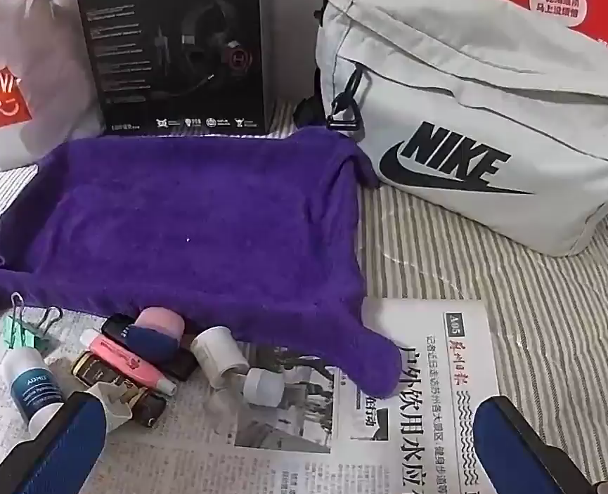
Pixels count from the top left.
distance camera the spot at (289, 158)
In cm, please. About 42.5 centimeters
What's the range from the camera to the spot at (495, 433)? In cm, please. About 8.9 centimeters
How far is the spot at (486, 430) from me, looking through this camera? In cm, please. About 9.2 centimeters
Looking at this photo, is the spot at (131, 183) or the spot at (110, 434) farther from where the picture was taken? The spot at (131, 183)
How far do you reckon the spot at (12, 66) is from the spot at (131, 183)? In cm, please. About 19.5 centimeters
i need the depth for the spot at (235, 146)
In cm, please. About 43.0 centimeters
